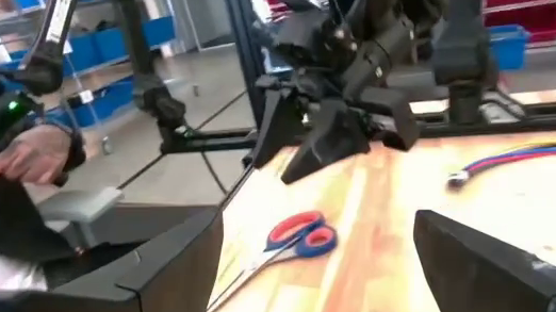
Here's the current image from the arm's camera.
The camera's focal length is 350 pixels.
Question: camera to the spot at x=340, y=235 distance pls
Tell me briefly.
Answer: Roughly 16.4 inches.

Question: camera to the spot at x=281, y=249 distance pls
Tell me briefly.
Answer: Roughly 16.1 inches.

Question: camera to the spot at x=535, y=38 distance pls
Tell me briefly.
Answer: Roughly 107.8 inches.

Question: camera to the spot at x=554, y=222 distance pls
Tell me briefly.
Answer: Roughly 14.0 inches.

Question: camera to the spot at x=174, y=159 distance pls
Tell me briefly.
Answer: Roughly 117.5 inches.

